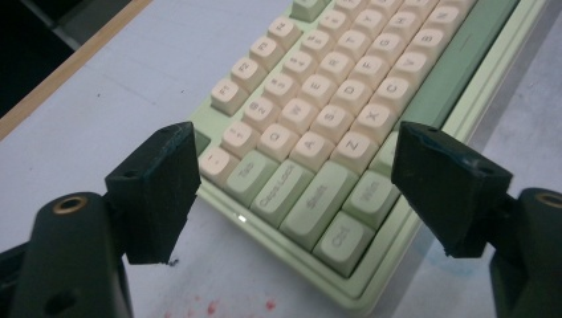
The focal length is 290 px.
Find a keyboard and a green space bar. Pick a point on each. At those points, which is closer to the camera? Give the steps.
Keyboard: at (358, 65), depth ≈ 15.8 cm
Green space bar: at (434, 101), depth ≈ 13.6 cm
Depths: 13.6 < 15.8
Answer: green space bar
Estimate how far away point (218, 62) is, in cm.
25.1
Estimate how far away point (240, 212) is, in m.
0.142
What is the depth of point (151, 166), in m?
0.076
